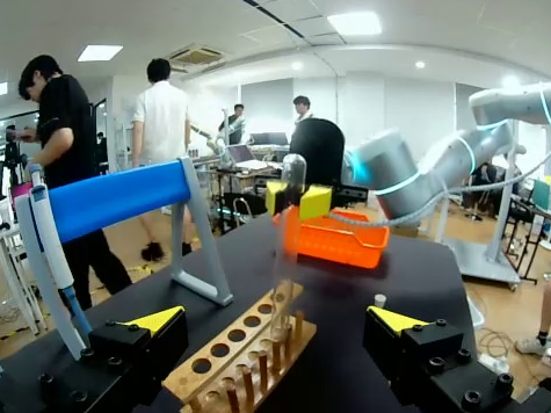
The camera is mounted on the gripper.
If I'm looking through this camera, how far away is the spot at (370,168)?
38 cm.
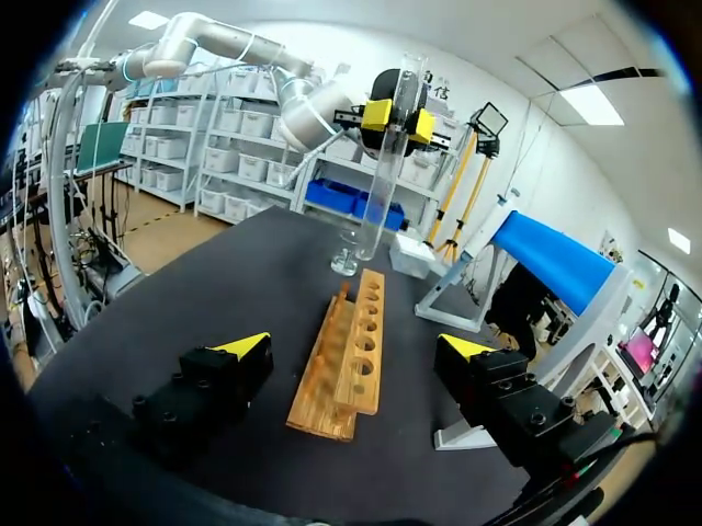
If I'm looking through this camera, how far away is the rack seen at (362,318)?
25 cm.
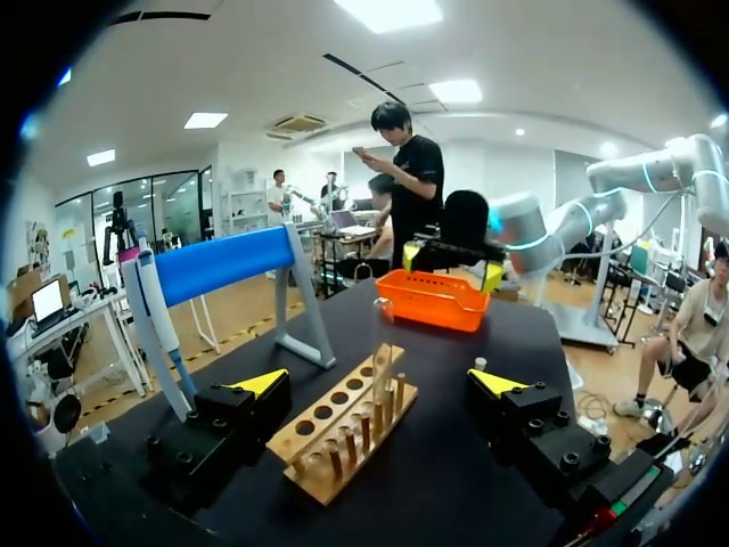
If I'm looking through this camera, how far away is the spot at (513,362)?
43 cm.
